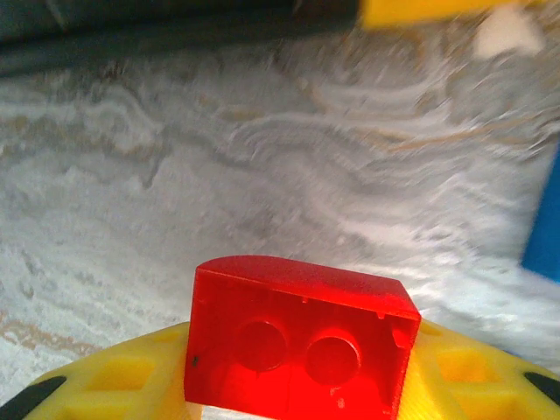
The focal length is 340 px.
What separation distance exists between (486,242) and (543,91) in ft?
0.18

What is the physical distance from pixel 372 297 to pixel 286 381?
27mm

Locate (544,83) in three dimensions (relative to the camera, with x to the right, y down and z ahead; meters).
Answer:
(0.089, -0.043, 0.116)

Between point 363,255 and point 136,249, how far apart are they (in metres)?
0.08

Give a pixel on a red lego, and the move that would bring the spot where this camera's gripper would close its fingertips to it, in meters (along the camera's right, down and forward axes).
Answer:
[297, 337], offset (0.002, -0.007, -0.016)

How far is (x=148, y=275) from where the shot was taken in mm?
128

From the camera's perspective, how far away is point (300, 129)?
12.1cm

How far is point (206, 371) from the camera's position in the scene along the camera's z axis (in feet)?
0.26

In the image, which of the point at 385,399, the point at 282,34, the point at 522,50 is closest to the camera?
the point at 385,399

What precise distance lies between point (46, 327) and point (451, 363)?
14.2cm

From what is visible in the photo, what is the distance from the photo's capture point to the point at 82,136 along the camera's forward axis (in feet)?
0.40

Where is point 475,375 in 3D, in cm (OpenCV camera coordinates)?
(3.6, 3.1, 6.5)

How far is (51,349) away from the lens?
13.3 cm

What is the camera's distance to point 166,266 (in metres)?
0.13

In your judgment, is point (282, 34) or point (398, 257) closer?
point (282, 34)

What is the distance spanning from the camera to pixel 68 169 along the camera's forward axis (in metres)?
0.12

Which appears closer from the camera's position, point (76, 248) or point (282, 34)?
point (282, 34)

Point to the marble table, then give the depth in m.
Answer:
(262, 174), 0.123 m

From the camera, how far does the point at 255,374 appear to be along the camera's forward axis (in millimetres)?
78
